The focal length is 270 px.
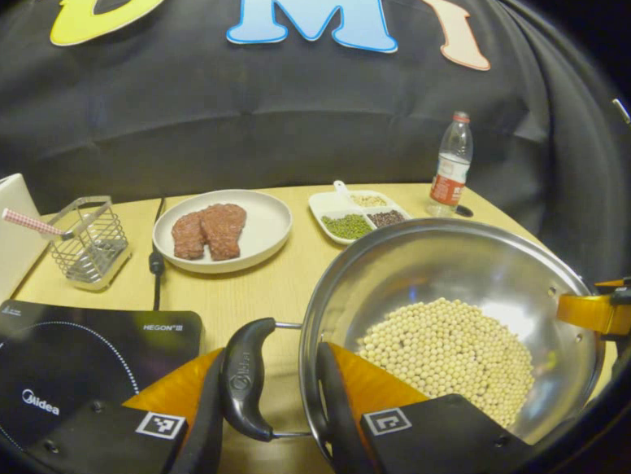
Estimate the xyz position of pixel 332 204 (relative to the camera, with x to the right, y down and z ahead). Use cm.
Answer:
(3.2, -6.4, 45.9)

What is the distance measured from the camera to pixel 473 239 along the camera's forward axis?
9.08 inches

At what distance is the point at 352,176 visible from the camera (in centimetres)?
55.4

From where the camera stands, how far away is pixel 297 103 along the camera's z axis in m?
0.438

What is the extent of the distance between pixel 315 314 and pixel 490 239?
208 millimetres

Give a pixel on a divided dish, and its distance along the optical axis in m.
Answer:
[346,207], 0.454 m

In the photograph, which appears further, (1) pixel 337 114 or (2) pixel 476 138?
(2) pixel 476 138

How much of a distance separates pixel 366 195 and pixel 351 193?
0.030 meters

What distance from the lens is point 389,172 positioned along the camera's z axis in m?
0.575

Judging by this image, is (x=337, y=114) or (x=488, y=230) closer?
(x=488, y=230)

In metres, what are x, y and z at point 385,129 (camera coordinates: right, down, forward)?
(0.160, -0.257, 0.505)

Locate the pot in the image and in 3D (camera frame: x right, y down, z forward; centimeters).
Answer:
[448,265], at (13.7, 3.2, 24.1)

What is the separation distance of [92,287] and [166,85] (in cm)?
42.5

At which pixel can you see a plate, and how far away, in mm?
[261,228], 403 mm

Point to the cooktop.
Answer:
[66,354]

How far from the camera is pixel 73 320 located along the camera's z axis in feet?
0.454

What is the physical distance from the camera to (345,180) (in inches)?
21.91

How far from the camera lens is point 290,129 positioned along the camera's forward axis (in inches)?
18.25

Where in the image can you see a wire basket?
(90, 240)

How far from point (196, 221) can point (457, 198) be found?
46.5cm

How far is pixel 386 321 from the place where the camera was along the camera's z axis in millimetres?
220

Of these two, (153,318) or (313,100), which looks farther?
(313,100)

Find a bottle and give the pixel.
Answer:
(450, 164)
